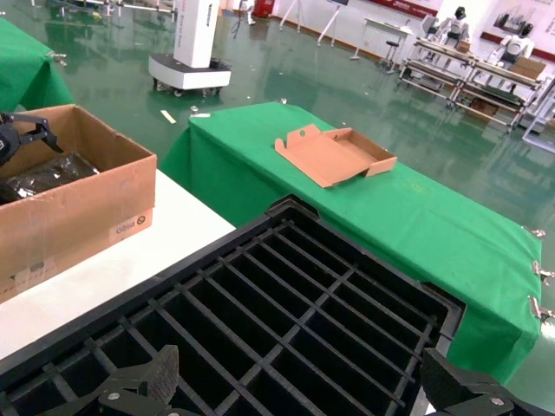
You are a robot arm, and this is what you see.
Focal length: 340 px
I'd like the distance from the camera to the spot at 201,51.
310.0 centimetres
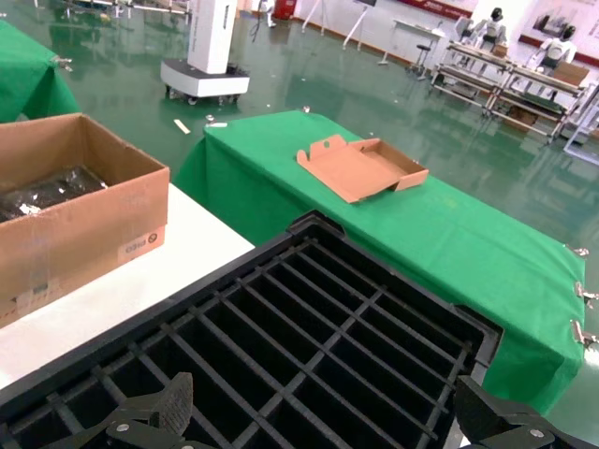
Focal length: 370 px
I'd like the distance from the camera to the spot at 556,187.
409.2 centimetres
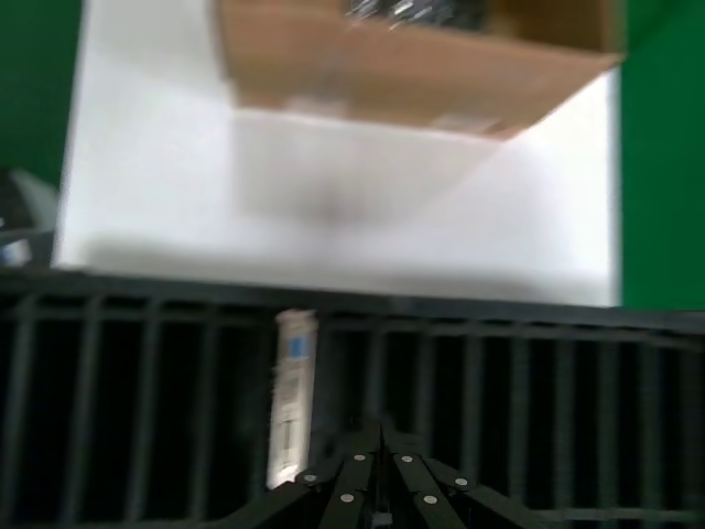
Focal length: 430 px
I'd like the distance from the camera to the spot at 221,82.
43.8 centimetres
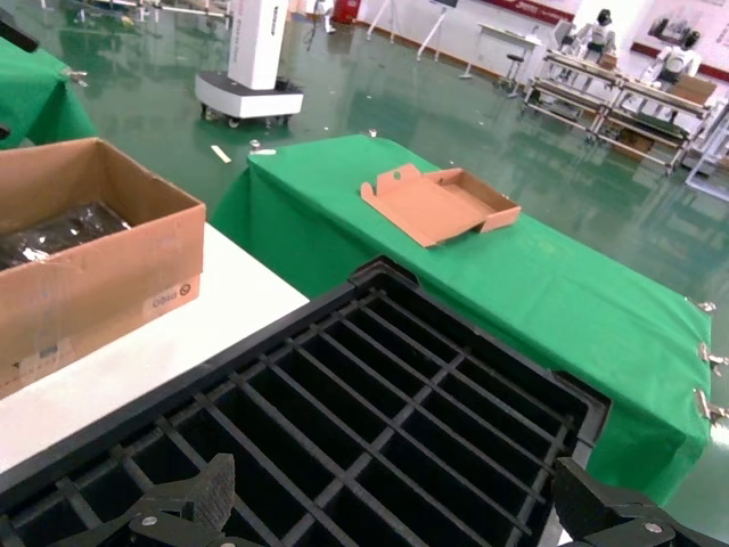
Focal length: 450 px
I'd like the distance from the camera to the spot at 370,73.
571.7 centimetres
